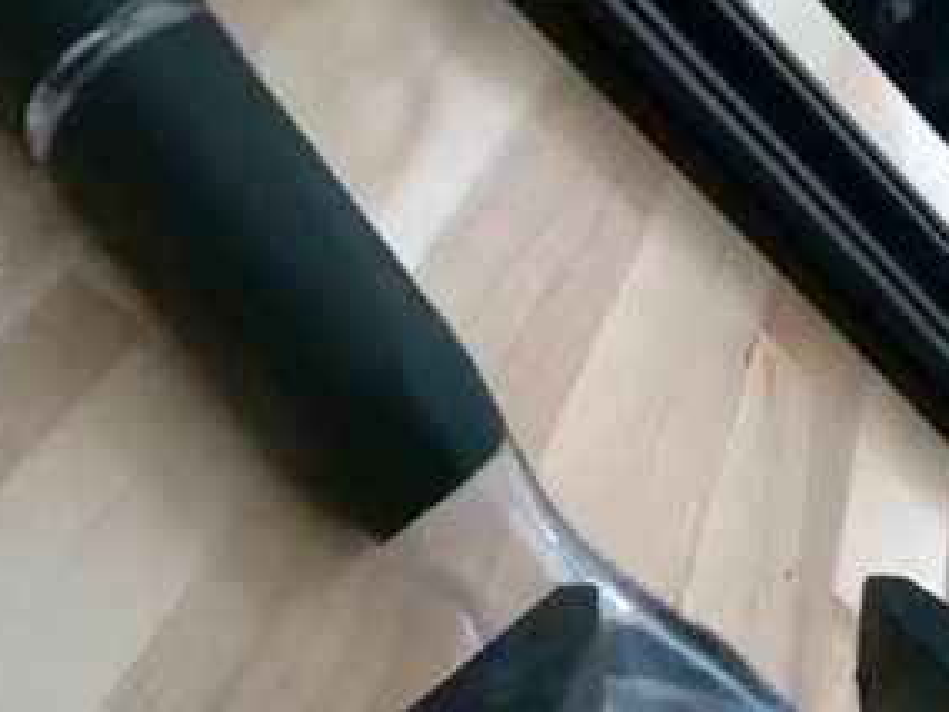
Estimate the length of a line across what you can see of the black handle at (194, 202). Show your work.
True size ≈ 3.5 cm
Endpoints: (117, 261), (296, 127)
Size in the image = √((296 − 117)² + (261 − 127)²) = 224 px
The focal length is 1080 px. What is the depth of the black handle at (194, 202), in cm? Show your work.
Distance from the camera = focal length × true size ÷ size in the image = 1080 × 3.5 ÷ 224 = 16.9 cm
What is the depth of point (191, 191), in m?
0.164
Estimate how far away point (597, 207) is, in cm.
27.5
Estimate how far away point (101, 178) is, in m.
0.164
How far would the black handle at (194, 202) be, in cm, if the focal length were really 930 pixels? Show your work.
Distance from the camera = focal length × true size ÷ size in the image = 930 × 3.5 ÷ 224 = 14.5 cm
